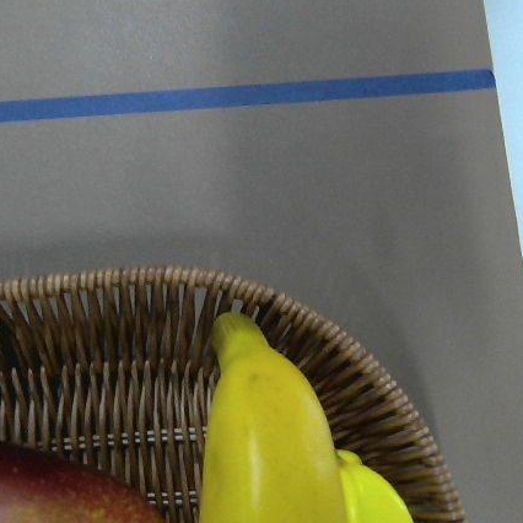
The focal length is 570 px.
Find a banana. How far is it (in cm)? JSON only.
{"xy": [270, 462], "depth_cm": 14.5}
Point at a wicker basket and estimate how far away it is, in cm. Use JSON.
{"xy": [87, 366], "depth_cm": 22.7}
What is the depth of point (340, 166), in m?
0.258
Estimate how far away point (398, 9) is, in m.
0.270
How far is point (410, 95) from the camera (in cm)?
26.4
